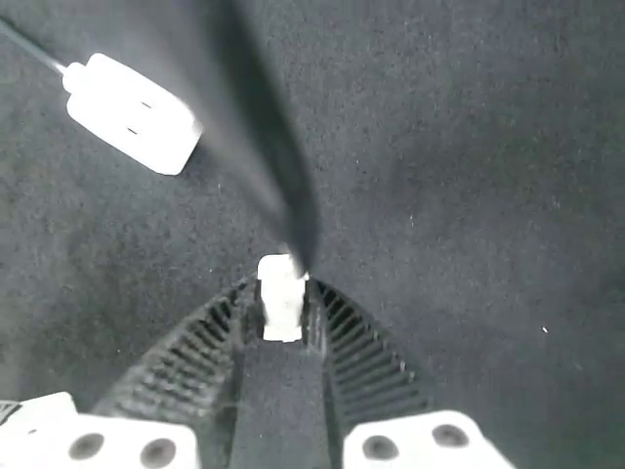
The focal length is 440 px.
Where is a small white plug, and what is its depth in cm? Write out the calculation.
Pixel: (281, 293)
Opposite edges: (261, 297), (303, 297)
Size in the image = 303 - 261 = 42 px
Physical size: about 1.2 cm
Distance = focal length * physical size / size in the image = 440 * 1.2 / 42 = 12.6 cm
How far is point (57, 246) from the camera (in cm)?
20.7
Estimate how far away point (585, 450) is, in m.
0.214
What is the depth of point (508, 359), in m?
0.209
